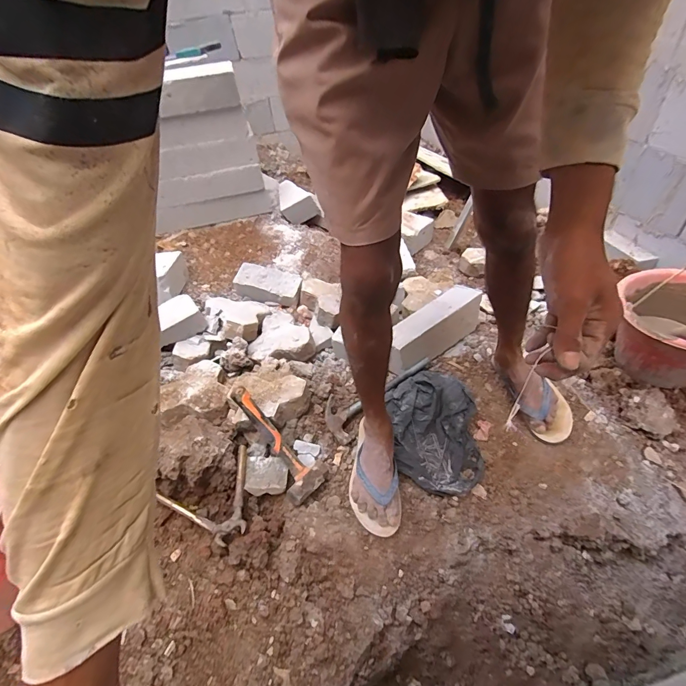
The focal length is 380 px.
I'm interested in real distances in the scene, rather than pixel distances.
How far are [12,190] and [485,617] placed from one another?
39.10 inches

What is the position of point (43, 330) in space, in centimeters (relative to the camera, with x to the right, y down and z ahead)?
(-14.8, -0.6, 19.0)

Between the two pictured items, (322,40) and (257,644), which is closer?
(322,40)

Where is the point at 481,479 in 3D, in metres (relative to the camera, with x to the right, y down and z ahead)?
(0.315, 0.311, 0.870)

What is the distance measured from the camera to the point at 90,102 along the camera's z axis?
0.152 meters

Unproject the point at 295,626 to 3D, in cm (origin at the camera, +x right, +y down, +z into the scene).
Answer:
(-8.6, 51.2, 69.3)

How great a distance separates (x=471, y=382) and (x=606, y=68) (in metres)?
0.777

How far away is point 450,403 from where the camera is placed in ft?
3.125

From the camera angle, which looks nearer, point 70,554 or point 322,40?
point 70,554

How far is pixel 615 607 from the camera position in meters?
0.804

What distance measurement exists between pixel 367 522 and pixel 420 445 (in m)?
0.211

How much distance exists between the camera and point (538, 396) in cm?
90.7

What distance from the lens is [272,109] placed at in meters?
2.424

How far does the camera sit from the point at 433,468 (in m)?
0.872

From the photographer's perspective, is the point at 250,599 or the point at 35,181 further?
the point at 250,599

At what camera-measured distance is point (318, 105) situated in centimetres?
44.6

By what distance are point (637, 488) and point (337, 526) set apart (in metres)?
0.660

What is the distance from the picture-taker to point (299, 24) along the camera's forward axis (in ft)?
1.383

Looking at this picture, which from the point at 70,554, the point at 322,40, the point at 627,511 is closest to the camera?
the point at 70,554

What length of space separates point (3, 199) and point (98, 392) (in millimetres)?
101

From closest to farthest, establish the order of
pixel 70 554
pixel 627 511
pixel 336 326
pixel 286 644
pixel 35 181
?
1. pixel 35 181
2. pixel 70 554
3. pixel 286 644
4. pixel 627 511
5. pixel 336 326

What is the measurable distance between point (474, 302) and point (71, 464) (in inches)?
41.50

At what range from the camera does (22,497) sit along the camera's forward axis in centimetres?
20.5
